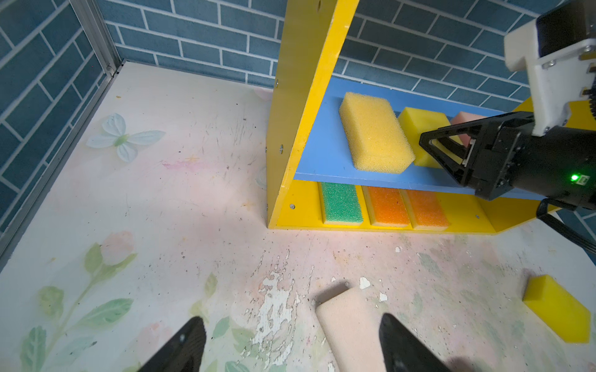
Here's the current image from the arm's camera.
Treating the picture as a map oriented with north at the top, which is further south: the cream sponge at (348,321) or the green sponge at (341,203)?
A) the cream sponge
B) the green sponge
A
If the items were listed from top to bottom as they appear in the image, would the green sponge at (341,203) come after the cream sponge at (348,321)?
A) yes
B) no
B
